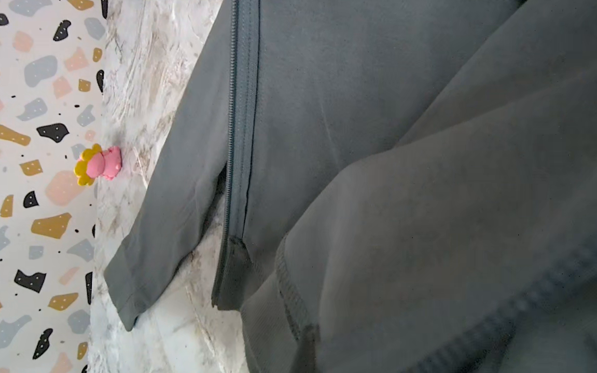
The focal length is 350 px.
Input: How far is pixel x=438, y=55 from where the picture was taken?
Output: 14.1 cm
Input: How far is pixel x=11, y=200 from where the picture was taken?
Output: 61.1 cm
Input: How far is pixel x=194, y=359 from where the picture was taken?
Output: 38.1 cm
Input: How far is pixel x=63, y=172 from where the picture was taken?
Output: 65.4 cm
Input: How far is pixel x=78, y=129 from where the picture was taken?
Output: 66.4 cm
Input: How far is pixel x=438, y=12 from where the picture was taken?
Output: 13.5 cm
